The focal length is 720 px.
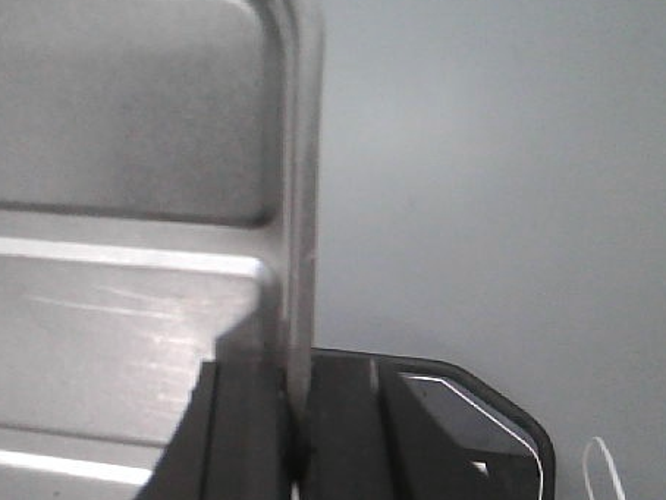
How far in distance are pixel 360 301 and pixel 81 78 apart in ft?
2.864

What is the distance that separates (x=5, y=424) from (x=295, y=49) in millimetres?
106

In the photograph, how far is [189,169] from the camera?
0.436ft

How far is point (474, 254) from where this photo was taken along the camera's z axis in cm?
99.0

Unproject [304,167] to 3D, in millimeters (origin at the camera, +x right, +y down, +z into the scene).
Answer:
(-5, -14, 123)

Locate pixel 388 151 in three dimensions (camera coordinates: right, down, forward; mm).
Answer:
(77, -137, 1003)

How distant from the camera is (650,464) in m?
0.980

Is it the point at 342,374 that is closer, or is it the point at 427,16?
the point at 342,374

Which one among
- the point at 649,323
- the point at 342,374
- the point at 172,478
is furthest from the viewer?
the point at 649,323

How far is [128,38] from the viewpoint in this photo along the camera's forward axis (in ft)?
0.409

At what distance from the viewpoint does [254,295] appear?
13.6 centimetres

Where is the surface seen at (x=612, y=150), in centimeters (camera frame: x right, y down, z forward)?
(36.9, -13.3, 97.9)

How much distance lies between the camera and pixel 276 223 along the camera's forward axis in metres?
0.134

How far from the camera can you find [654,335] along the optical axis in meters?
0.968

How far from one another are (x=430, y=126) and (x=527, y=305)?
273 millimetres

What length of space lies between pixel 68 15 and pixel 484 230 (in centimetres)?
90.1

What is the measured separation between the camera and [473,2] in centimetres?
99.1

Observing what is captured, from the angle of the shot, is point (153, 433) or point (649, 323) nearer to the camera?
point (153, 433)

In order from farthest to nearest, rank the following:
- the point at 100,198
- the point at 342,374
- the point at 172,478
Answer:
the point at 100,198 > the point at 342,374 > the point at 172,478

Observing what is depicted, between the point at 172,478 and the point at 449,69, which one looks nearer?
the point at 172,478

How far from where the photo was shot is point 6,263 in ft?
0.477

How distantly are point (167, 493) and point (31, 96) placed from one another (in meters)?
0.082

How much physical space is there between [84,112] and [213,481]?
0.075 metres
